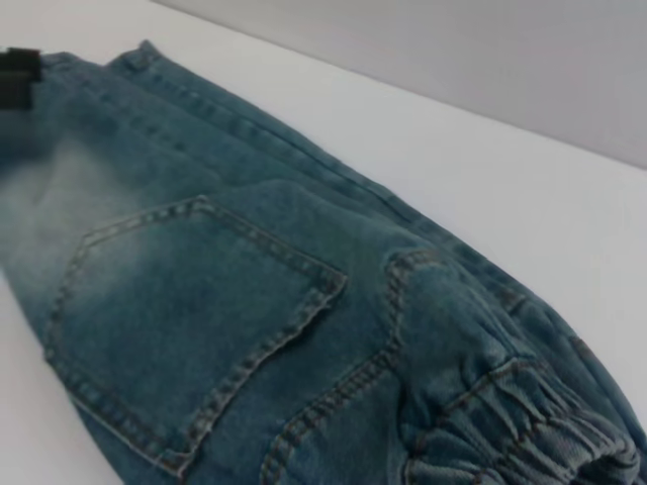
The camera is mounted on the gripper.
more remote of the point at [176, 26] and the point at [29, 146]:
The point at [176, 26].
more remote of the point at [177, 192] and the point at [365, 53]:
The point at [365, 53].
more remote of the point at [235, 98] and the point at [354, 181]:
The point at [235, 98].
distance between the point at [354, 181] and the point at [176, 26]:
0.265 metres.
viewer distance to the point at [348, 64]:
0.460 metres.
